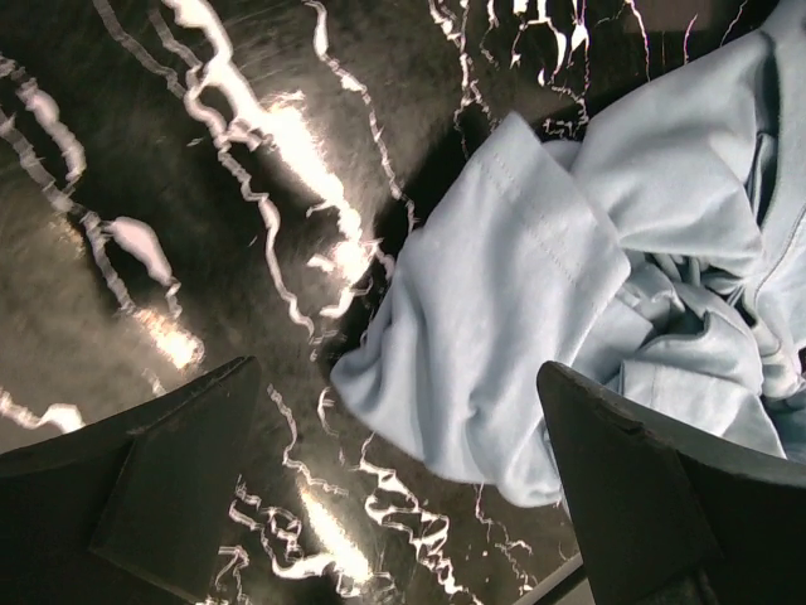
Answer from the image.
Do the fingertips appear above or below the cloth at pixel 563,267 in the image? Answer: below
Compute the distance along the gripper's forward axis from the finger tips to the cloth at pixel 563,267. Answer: ~6 cm
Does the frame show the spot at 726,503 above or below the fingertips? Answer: below
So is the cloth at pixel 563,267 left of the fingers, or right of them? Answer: right
